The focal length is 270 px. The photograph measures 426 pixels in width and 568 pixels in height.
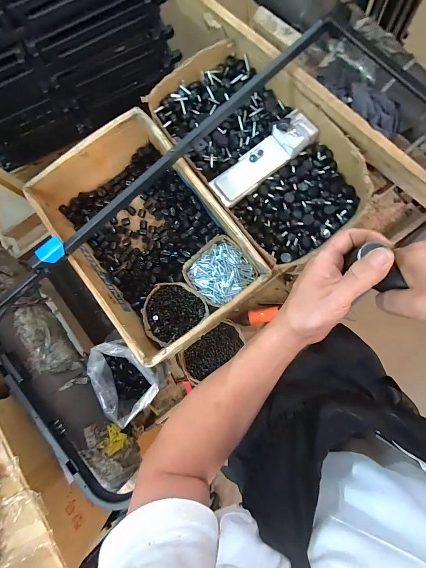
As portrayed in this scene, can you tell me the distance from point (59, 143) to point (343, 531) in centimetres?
194.7

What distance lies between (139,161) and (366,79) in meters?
0.595

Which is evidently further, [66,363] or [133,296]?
[133,296]

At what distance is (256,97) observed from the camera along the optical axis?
743 mm

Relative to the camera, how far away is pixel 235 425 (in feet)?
1.119

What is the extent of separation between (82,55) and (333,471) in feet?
4.954

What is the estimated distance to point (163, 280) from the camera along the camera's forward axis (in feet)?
2.431

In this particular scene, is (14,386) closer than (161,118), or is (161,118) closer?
(14,386)

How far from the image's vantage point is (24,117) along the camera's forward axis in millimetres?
1385

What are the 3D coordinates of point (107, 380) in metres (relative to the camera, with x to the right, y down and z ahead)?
(-0.248, 0.227, 0.639)

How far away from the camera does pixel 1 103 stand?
1.440 m

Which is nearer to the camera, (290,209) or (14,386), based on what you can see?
(14,386)

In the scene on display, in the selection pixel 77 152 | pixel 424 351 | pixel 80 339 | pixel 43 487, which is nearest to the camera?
pixel 43 487

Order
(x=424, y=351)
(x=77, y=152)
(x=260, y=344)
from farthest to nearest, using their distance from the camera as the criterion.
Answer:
1. (x=424, y=351)
2. (x=77, y=152)
3. (x=260, y=344)

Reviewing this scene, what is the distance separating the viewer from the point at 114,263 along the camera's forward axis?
772mm

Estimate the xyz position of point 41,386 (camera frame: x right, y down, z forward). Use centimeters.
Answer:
(-36.0, 21.5, 57.0)

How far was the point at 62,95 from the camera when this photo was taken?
116.0 centimetres

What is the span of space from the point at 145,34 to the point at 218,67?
2.366 ft

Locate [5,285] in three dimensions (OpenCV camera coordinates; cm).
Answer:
(-47.1, 0.4, 61.3)

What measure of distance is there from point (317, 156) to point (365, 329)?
136.7cm

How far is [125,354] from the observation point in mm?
639

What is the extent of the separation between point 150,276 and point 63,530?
1.787ft

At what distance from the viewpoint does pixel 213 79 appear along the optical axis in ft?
2.457
